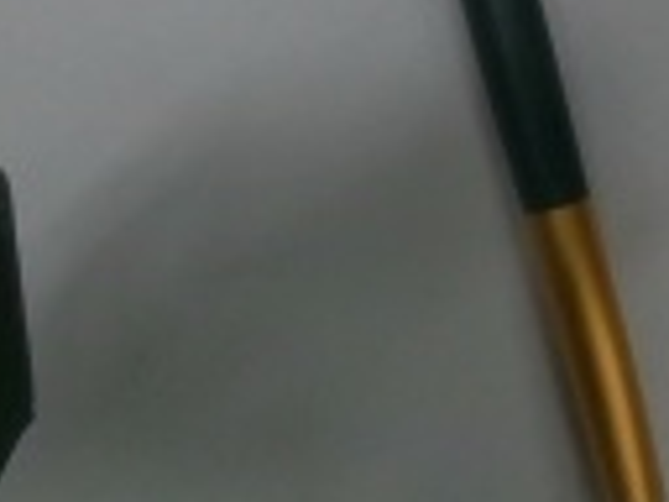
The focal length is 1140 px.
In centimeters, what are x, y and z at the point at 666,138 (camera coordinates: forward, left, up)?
(12.2, -3.7, 1.2)

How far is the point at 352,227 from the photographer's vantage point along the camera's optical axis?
4.90 inches

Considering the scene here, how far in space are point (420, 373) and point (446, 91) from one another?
0.103 feet

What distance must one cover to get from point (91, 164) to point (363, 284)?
3.2cm

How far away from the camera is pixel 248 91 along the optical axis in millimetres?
121

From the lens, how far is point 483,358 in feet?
0.418

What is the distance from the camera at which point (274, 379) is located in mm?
128

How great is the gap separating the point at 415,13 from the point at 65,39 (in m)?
0.037

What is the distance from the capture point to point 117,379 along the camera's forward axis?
128 mm

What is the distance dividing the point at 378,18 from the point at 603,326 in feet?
0.133

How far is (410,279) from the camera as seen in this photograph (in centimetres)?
12.6

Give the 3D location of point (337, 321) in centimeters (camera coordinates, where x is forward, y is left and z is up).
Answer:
(12.7, -0.1, -0.8)

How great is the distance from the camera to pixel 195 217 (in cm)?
12.4

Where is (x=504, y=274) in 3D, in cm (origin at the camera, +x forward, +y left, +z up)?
(12.5, -1.9, -0.2)

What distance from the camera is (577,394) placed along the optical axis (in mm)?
125

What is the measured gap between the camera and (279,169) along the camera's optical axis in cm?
12.3

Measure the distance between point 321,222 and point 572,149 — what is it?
0.092 ft

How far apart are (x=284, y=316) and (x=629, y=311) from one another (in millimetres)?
38
